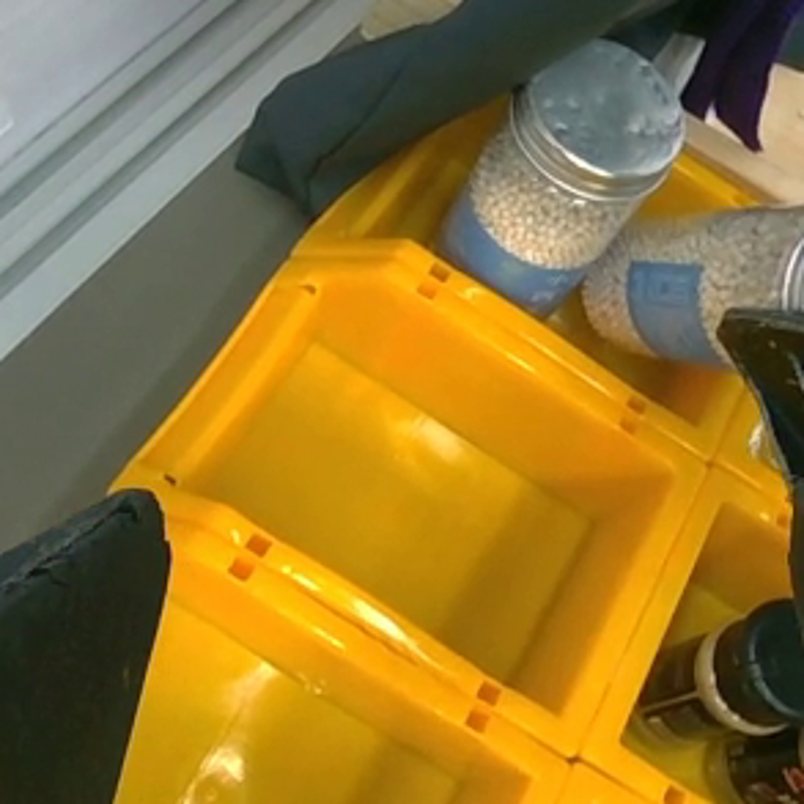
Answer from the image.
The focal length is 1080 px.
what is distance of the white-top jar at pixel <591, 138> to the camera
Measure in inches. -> 13.5 in.
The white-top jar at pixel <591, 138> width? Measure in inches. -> 2.0 in.
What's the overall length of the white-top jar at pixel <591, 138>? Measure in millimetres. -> 97 mm.
